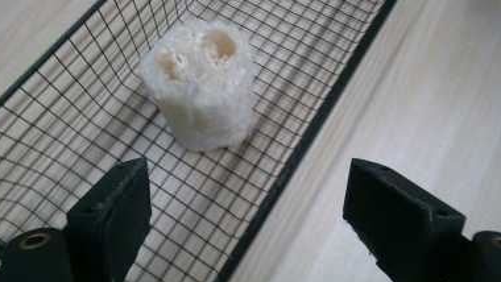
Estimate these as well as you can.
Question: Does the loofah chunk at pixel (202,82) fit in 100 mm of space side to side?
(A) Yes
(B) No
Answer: (A)

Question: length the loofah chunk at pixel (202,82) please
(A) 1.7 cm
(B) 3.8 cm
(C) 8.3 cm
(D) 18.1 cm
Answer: (C)

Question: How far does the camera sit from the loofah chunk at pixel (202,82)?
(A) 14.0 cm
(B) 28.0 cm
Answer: (A)

